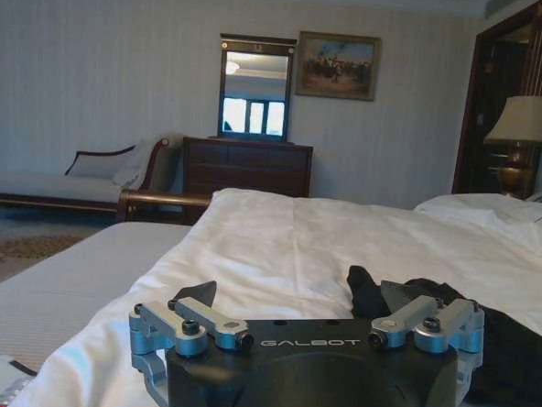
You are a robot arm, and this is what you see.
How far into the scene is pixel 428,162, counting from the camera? 3.71 metres.
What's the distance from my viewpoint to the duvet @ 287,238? 0.93 metres.
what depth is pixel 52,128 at 3.73 metres.
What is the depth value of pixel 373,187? 3.76 metres.
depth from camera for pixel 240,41 3.49 metres.
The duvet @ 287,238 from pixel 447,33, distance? 3.57 metres.
